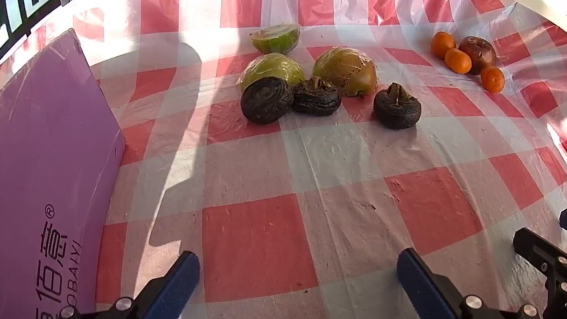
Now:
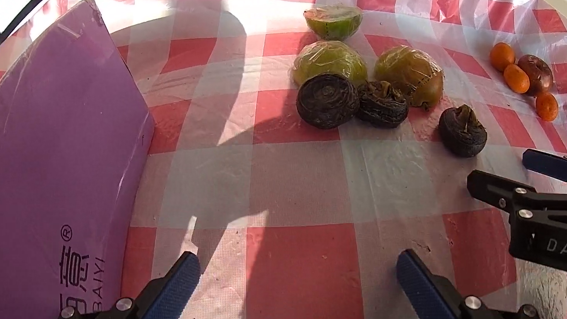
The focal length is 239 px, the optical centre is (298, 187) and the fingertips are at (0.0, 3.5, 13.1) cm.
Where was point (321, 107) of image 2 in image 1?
[260, 104]
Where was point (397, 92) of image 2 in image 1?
[328, 84]
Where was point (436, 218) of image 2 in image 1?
[378, 181]
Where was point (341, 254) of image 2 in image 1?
[286, 220]
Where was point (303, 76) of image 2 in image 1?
[247, 86]
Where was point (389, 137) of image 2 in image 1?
[325, 122]
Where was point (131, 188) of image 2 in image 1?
[106, 194]
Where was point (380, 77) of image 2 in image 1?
[316, 77]
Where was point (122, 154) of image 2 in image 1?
[98, 159]
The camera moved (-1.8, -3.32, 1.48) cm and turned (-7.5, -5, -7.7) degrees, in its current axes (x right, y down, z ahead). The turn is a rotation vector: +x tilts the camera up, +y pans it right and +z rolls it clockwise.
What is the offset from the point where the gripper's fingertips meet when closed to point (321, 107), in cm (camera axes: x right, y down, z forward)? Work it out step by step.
Match in image 1: (260, 104)
Lens distortion: small
With the camera's turn undone = (260, 104) rotated by (7.5, 5, 7.7) degrees = (294, 65)
Parallax in y = 65 − 107 = -42 px
Pixels from centre = 65 − 187 = -122 px
Depth = (focal length × move down − pixels from centre × move ahead) / parallax = (239 × (-3.32) − (-122) × 1.48) / (-42) = (-793.48 − (-180.56)) / (-42) = -612.92 / (-42) = 14.6 cm
Right of the camera ≈ 1.5 cm
Down from the camera ≈ -5.1 cm
Offset = (right, down, depth) − fingertips = (1.5, -5.1, 14.6) − (0.0, 3.5, 13.1) = (1.5, -8.6, 1.5) cm
Between the fingers? no
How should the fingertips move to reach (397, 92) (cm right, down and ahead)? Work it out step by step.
Match in image 1: (328, 84)
Lens distortion: large, but it mostly cancels out here
With the camera's turn undone = (328, 84) rotated by (7.5, 5, 7.7) degrees = (369, 49)
Parallax in y = 49 − 92 = -43 px
Pixels from centre = 49 − 187 = -138 px
Depth = (focal length × move down − pixels from centre × move ahead) / parallax = (239 × (-3.32) − (-138) × 1.48) / (-43) = (-793.48 − (-204.24)) / (-43) = -589.24 / (-43) = 13.7 cm
Right of the camera ≈ 6.4 cm
Down from the camera ≈ -6.1 cm
Offset = (right, down, depth) − fingertips = (6.4, -6.1, 13.7) − (0.0, 3.5, 13.1) = (6.4, -9.6, 0.6) cm
Between the fingers? no
